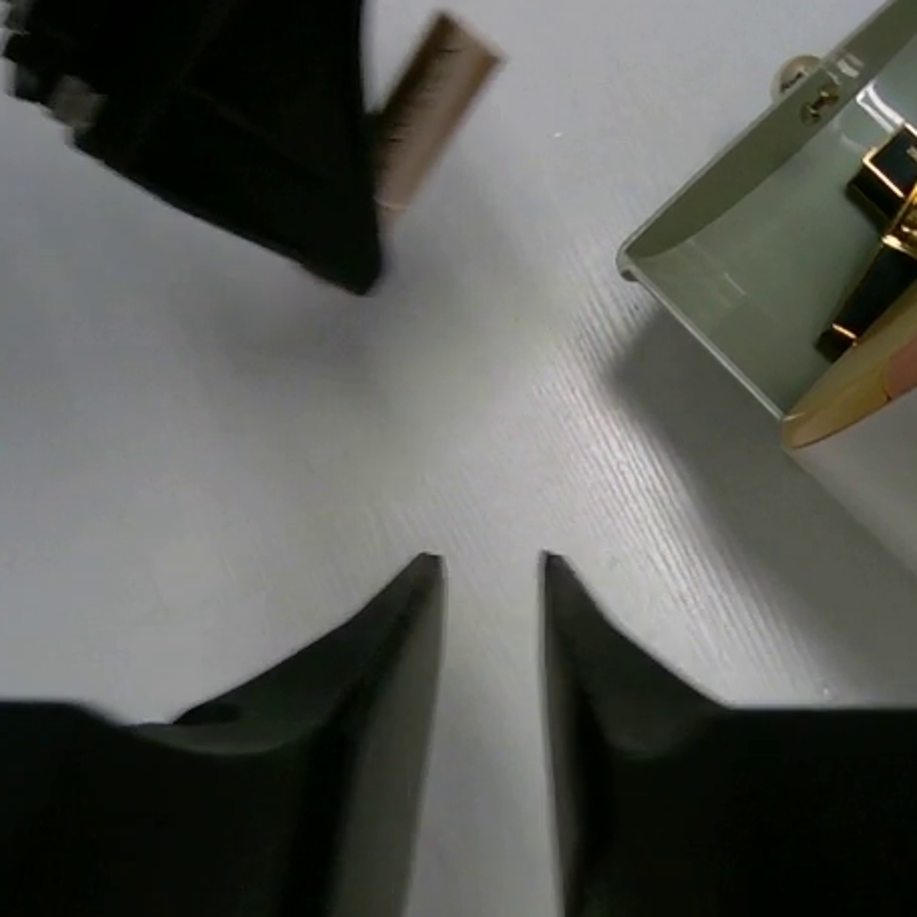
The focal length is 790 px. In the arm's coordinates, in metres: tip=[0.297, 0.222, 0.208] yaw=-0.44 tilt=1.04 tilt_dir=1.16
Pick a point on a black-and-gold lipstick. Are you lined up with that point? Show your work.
Black-and-gold lipstick: at (909, 210)
Where the gripper would land if it went straight down: (531, 592)
Offset right in the image ~ 0.145 m
Offset up in the image ~ 0.145 m
Image right, in the arm's axes = (cos(yaw), sin(yaw)) = (cos(-0.44), sin(-0.44)) = (0.905, -0.426)
Image up, in the arm's axes = (-sin(yaw), cos(yaw)) = (0.426, 0.905)
Move = offset right * image right + offset up * image up = 0.145 * (0.905, -0.426) + 0.145 * (0.426, 0.905) = (0.193, 0.069) m
Goal = tip + move = (0.297, 0.222) + (0.193, 0.069) = (0.490, 0.291) m
Distance to move = sqrt(0.193**2 + 0.069**2) = 0.205 m
Lined up (within 0.02 m)? 0.205 >= 0.02, so no
